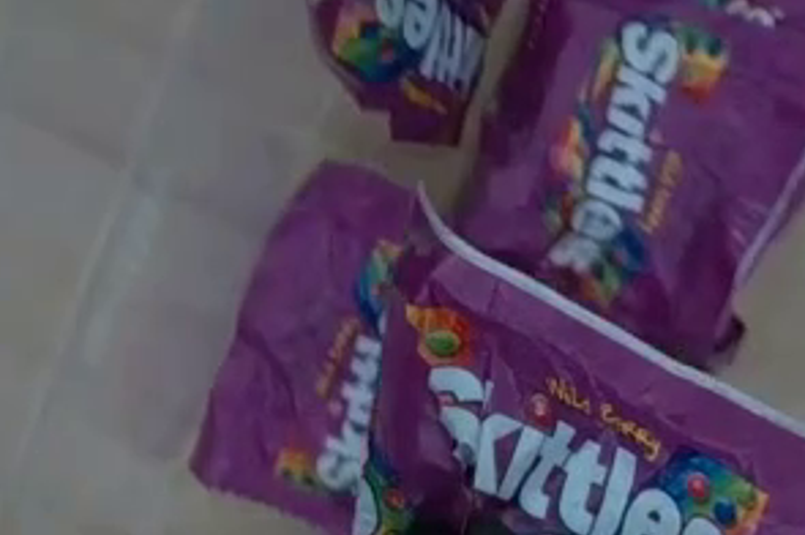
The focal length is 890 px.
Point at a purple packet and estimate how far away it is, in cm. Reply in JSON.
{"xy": [279, 451], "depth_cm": 22.0}
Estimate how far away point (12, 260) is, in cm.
22.5
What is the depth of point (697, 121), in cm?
19.5
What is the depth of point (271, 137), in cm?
21.8
